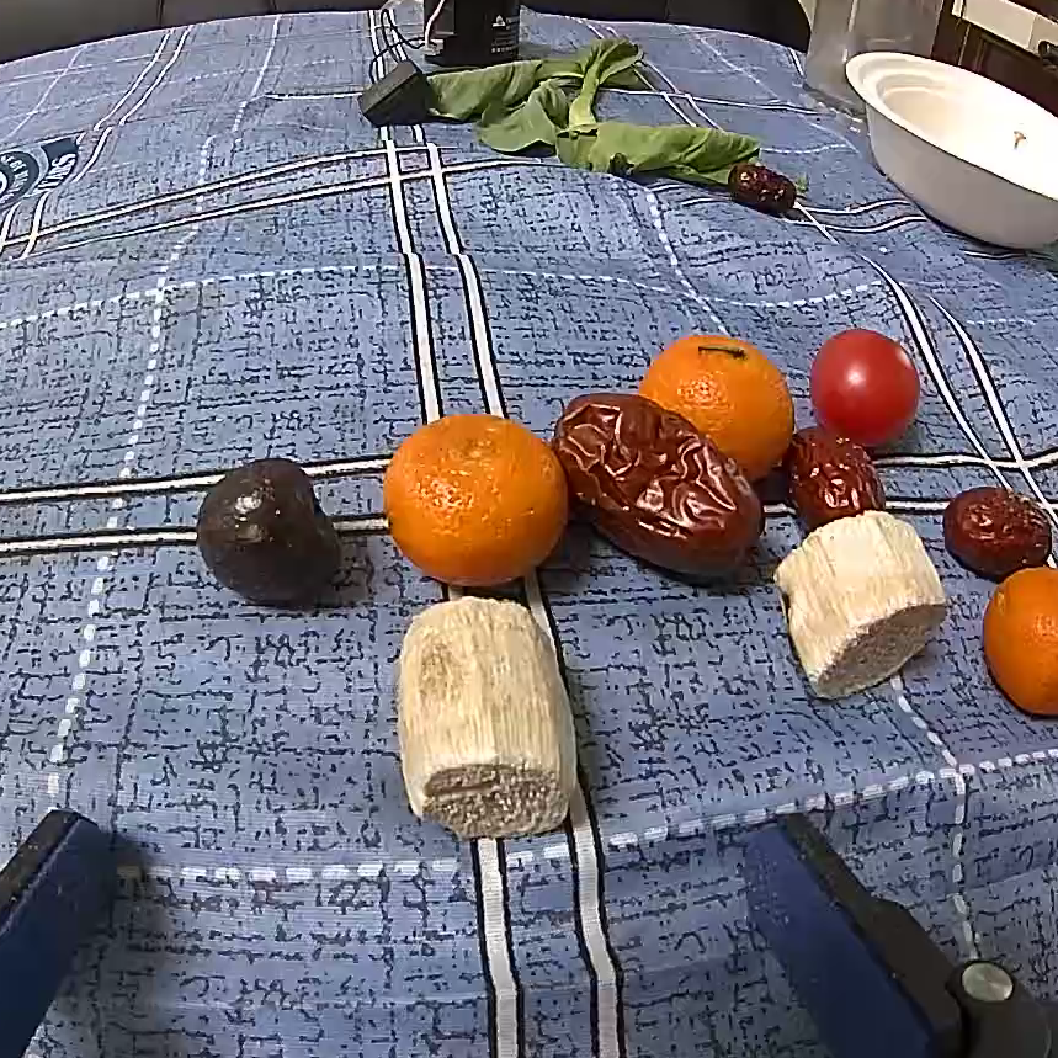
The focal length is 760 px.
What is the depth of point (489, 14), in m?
0.334
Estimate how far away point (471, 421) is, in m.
0.134
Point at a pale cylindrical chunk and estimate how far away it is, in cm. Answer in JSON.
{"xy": [483, 705], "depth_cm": 9.9}
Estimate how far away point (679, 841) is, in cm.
11.1
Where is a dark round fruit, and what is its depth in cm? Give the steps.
Position in the image: (264, 532)
Edges: (233, 471), (297, 603)
Span in pixels = sqrt((297 - 233)^2 + (603 - 471)^2) = 147 px
Physical span ≈ 2.6 cm
Distance = focal length * physical span / span in pixels = 760 * 2.6 / 147 = 13.4 cm
